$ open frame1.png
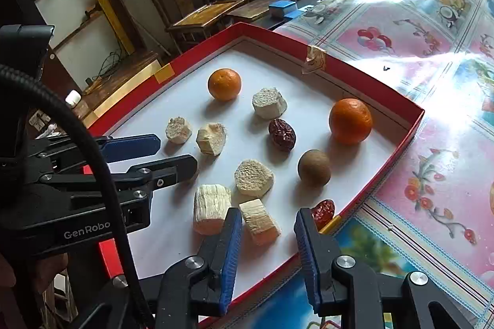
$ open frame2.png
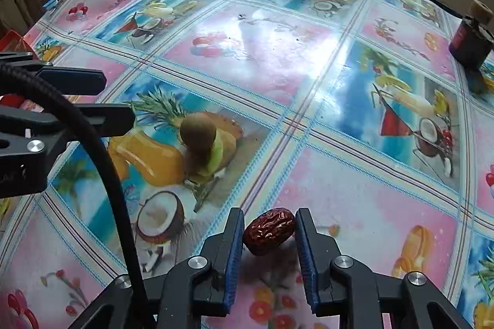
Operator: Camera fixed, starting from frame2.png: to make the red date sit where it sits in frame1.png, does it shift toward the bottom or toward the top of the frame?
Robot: Toward the top.
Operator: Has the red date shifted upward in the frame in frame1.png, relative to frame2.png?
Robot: Yes.
